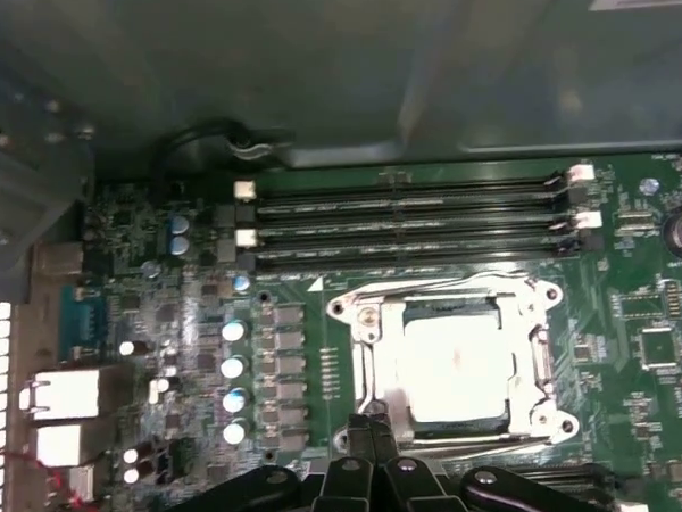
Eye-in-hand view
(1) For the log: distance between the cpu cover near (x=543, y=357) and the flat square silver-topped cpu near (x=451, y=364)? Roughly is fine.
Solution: 4 centimetres
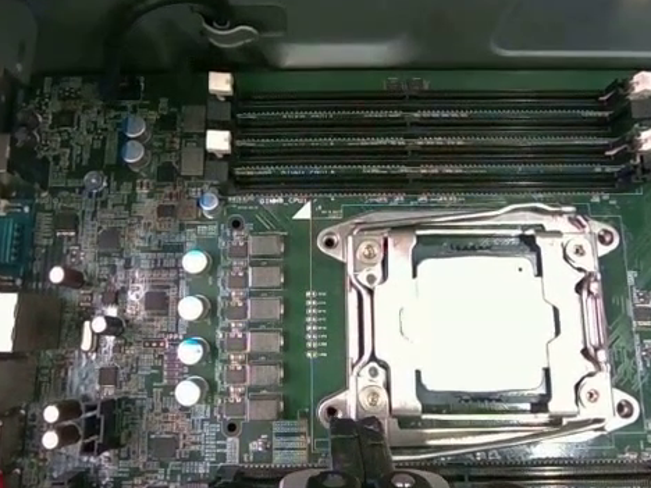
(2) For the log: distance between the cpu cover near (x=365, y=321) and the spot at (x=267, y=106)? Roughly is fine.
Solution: 8 centimetres
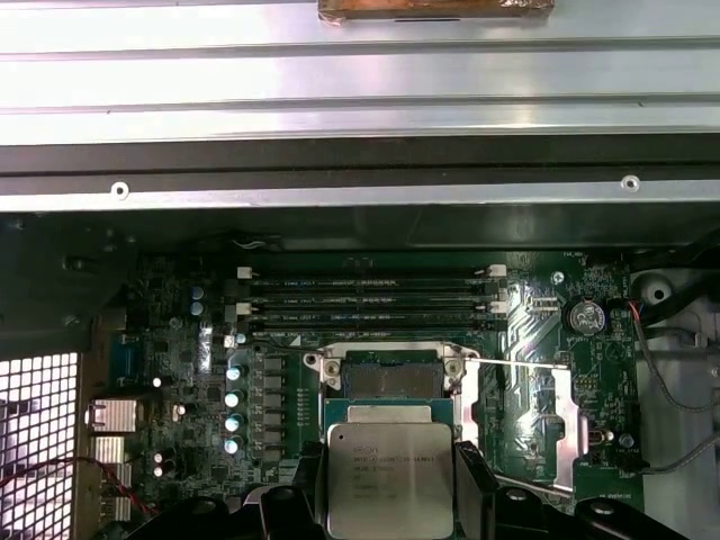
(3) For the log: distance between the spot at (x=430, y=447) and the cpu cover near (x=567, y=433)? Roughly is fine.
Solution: 10 centimetres
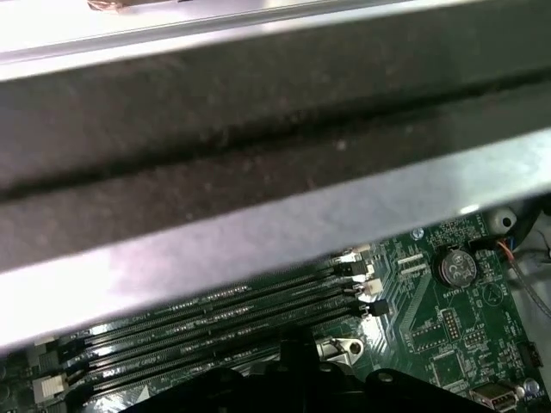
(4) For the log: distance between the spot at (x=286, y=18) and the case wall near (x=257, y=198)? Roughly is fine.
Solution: 23 centimetres
